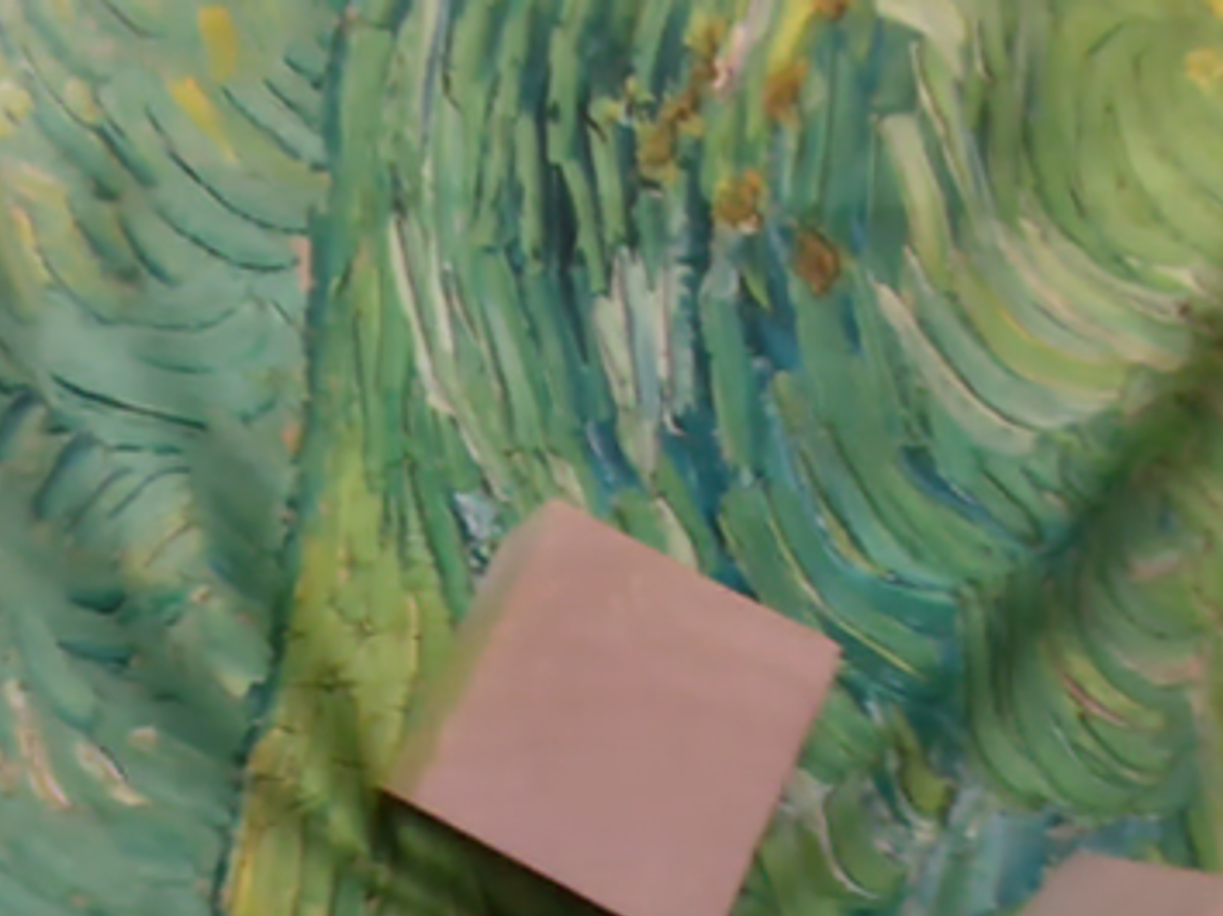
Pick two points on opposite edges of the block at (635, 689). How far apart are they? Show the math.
Real size ≈ 5.7 cm
Endpoints: (542, 872), (693, 576)
Apparent size = √((693 − 542)² + (872 − 576)²) = 332 px
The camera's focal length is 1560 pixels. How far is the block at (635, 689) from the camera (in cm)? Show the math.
Depth = focal length × real size ÷ apparent size = 1560 × 5.7 ÷ 332 = 26.8 cm
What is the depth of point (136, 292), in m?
0.321
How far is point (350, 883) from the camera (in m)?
0.318
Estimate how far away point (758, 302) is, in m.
0.337
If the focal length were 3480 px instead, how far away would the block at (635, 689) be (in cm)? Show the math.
Depth = focal length × real size ÷ apparent size = 3480 × 5.7 ÷ 332 = 59.7 cm
